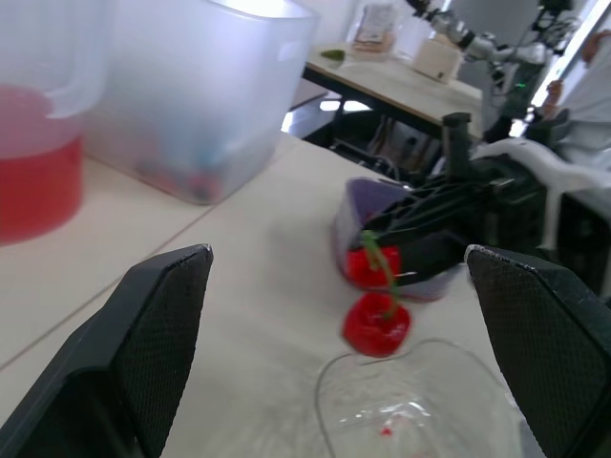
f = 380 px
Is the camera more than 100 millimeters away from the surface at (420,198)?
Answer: Yes.
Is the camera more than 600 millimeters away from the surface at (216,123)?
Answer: No.
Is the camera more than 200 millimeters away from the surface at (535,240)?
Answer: No.
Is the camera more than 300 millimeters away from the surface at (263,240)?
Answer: Yes.
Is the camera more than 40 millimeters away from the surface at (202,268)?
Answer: Yes.
